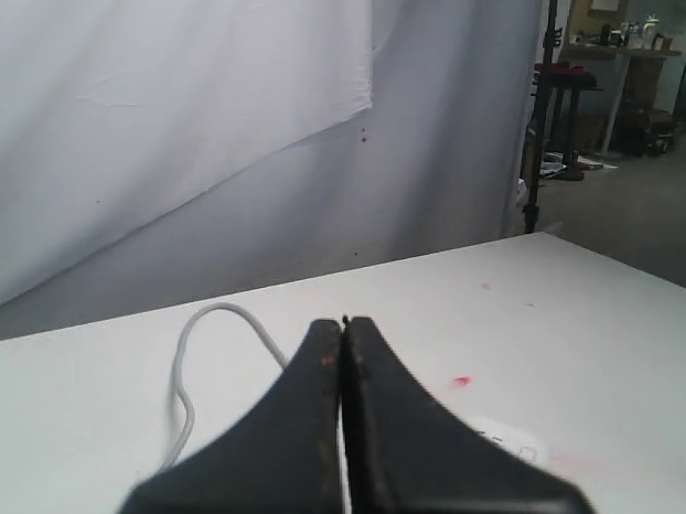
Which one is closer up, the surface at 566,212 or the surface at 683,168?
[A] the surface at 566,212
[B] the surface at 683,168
A
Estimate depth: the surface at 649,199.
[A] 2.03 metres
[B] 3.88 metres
B
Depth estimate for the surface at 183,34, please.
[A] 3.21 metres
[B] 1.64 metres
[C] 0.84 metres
C
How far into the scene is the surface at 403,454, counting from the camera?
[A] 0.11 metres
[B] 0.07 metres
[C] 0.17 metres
B
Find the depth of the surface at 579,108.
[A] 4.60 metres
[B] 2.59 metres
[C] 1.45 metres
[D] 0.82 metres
A
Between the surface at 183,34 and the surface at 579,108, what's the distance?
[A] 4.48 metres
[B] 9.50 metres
A
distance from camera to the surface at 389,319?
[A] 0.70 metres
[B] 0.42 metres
A
